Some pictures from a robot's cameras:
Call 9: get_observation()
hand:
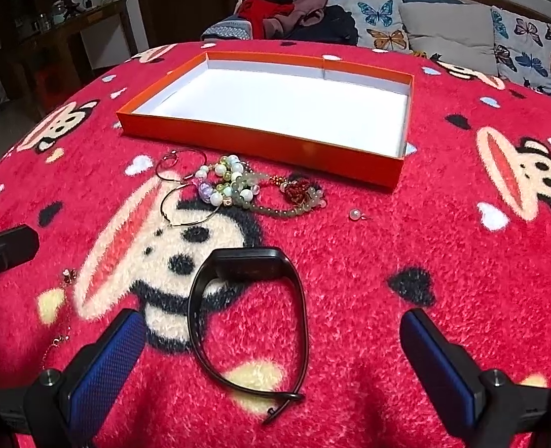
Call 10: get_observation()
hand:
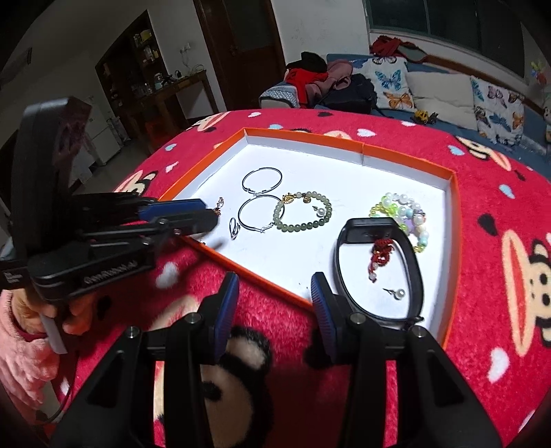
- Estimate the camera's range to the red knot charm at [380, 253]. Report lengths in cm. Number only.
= 15.5
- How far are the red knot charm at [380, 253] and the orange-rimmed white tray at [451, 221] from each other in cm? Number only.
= 8.6
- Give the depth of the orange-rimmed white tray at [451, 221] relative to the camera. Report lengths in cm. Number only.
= 14.9
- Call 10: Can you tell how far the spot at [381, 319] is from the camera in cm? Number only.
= 11.7
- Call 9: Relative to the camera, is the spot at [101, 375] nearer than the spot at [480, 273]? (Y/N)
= Y
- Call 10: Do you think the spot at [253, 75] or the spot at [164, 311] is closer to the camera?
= spot at [164, 311]
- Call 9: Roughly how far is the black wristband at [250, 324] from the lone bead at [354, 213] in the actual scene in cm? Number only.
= 11.0
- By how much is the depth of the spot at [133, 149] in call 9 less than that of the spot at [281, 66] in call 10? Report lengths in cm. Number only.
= 131.3
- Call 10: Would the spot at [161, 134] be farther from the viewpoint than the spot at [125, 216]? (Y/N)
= Y
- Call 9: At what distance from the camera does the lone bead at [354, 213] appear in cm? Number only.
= 22.1
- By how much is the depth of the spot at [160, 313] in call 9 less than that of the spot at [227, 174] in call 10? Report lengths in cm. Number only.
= 10.3
